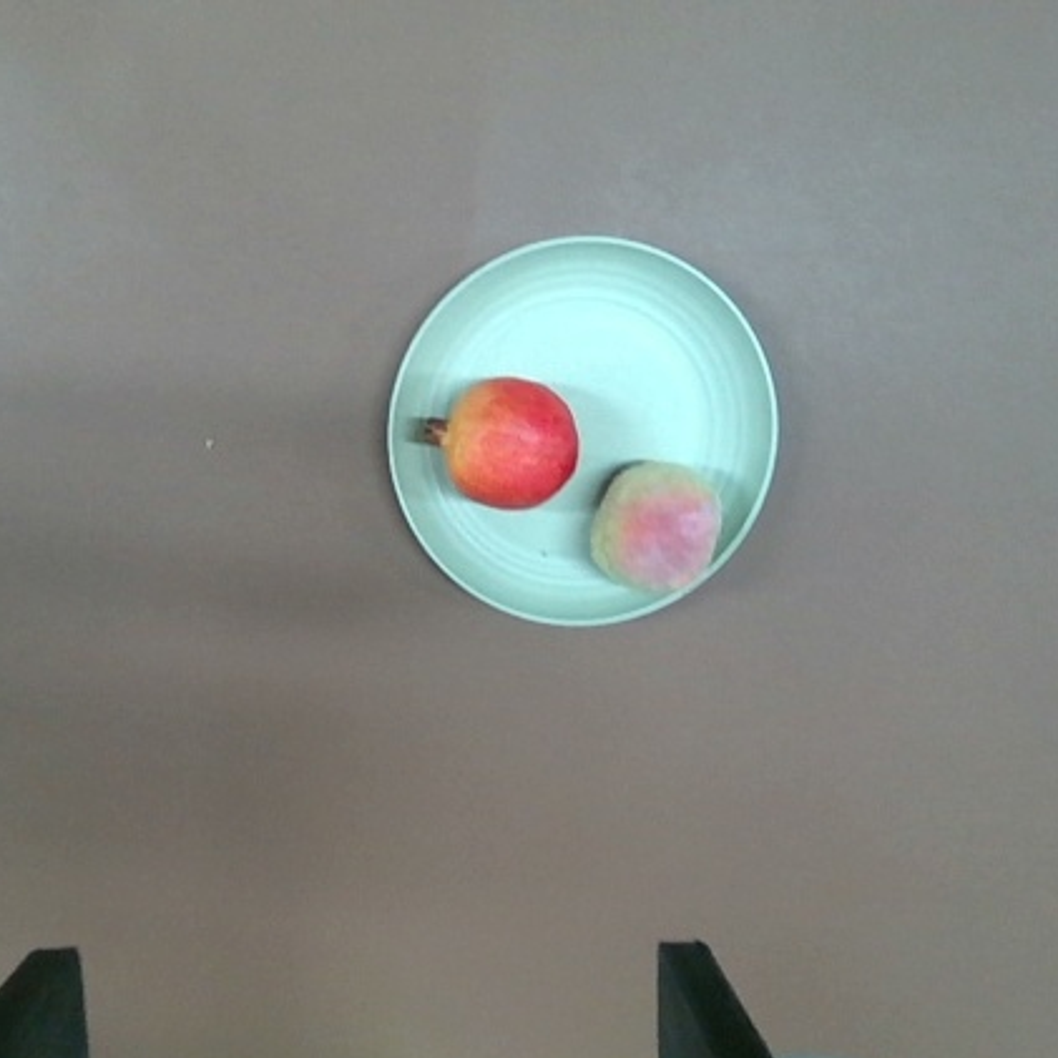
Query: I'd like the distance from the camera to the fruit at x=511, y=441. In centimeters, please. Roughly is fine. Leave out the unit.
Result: 52
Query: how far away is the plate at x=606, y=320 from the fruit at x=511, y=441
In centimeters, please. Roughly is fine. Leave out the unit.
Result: 11
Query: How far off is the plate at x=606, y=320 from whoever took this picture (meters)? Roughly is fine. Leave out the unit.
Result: 0.57
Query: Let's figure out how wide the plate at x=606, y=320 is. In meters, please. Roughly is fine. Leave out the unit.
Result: 0.23
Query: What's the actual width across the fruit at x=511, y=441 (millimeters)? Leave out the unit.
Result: 76
